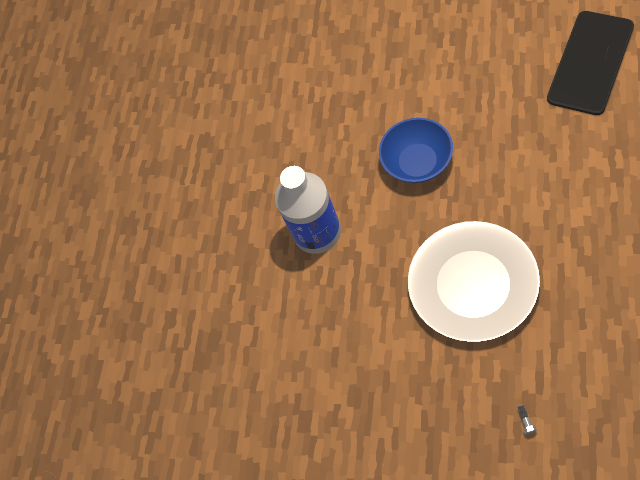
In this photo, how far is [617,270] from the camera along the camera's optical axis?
1.033 meters

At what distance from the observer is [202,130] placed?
1.237 m

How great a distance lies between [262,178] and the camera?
46.59 inches

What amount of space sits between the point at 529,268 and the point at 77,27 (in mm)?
806

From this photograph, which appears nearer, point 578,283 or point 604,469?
point 604,469

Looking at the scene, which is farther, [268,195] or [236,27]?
[236,27]

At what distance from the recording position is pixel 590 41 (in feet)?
3.825

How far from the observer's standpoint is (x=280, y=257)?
1.127 metres

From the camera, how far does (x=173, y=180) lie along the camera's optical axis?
1.210 m

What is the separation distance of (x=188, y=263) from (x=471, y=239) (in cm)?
37.2

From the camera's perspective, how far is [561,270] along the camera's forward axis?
104.6 cm

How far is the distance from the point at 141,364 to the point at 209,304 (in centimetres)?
11.4

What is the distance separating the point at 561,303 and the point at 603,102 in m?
0.283

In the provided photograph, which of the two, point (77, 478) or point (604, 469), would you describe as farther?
point (77, 478)

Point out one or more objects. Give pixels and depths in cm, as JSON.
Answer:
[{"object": "bowl", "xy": [416, 150], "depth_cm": 115.1}, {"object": "bolt", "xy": [526, 421], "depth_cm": 96.8}]

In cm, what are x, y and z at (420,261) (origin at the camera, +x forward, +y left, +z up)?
(107.0, -12.4, -2.7)

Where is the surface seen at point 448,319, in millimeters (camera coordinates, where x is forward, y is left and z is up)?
(1036, -154, -95)

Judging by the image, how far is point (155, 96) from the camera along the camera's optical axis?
1280 millimetres
